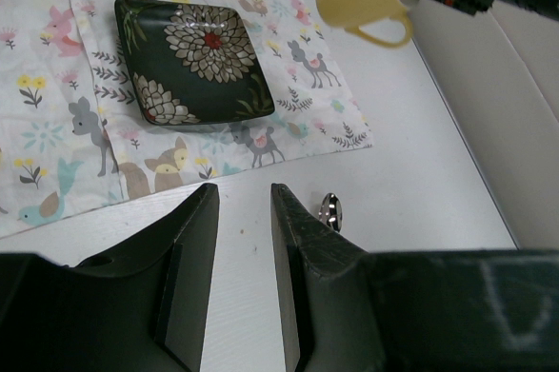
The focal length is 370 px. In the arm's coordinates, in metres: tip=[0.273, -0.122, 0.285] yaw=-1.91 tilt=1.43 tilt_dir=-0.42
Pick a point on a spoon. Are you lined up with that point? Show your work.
Spoon: at (331, 208)
Going straight down, the gripper lands at: (124, 290)
Gap right in the image ~ 0.247 m
Gap up in the image ~ 0.117 m
Image right, in the arm's axes = (cos(yaw), sin(yaw)) = (cos(-1.91), sin(-1.91)) = (-0.333, -0.943)
Image up, in the arm's axes = (-sin(yaw), cos(yaw)) = (0.943, -0.333)
Move = gap right * image right + gap up * image up = 0.247 * (-0.333, -0.943) + 0.117 * (0.943, -0.333) = (0.028, -0.272) m
Target = tip + move = (0.273, -0.122) + (0.028, -0.272) = (0.301, -0.394) m
Length of the move = sqrt(0.028**2 + (-0.272)**2) = 0.273 m
Lined up (within 0.02 m)? 0.273 >= 0.02, so no
